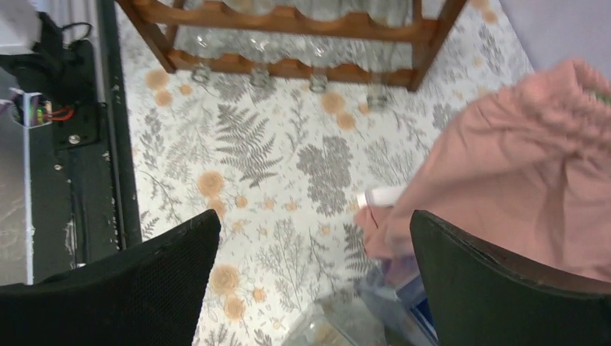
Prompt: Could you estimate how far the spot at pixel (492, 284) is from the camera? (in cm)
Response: The distance from the camera to the spot at pixel (492, 284) is 8.0 centimeters.

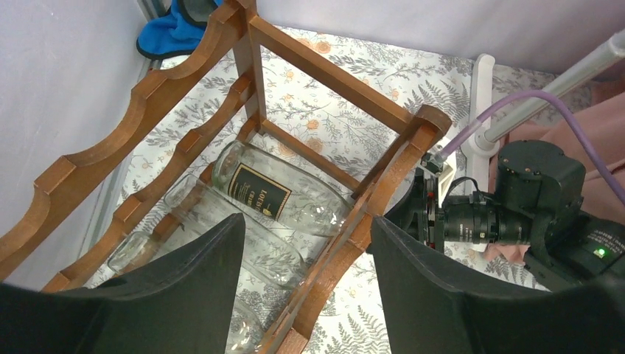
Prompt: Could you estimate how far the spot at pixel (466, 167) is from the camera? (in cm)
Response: The distance from the camera to the spot at pixel (466, 167) is 54.6 centimeters.

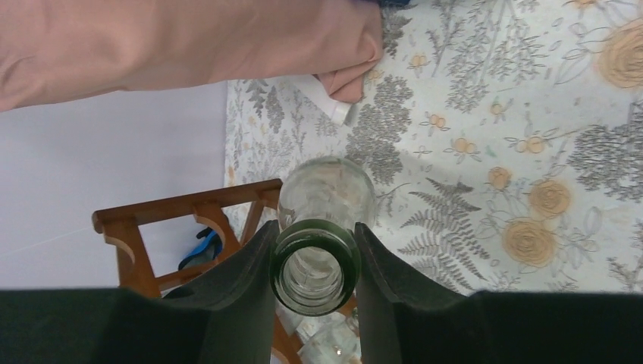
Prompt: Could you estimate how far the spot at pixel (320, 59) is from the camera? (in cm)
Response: The distance from the camera to the spot at pixel (320, 59) is 31.3 centimeters.

